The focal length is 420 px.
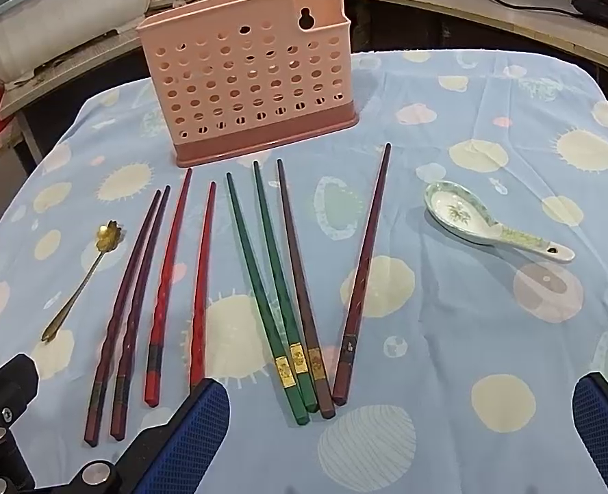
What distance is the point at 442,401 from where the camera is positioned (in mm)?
195

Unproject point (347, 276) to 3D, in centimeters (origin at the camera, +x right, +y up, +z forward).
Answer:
(2.8, -1.9, 27.0)

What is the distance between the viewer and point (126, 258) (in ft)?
1.061

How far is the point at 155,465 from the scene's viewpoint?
0.078m

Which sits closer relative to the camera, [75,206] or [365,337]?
[365,337]

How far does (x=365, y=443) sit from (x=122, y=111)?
1.746 feet

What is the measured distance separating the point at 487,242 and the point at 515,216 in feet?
0.125

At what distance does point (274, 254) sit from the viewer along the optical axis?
293mm

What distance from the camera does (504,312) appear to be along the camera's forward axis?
0.735ft

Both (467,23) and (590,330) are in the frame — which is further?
(467,23)

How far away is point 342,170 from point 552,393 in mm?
242

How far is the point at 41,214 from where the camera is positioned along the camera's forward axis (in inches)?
15.83

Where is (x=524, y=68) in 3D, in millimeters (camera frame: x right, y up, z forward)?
(258, 225, 436)

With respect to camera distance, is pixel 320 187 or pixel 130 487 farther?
pixel 320 187

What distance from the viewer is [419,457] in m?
0.176

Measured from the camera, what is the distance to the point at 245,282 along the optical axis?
28.1 cm

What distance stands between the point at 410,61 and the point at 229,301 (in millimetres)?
383
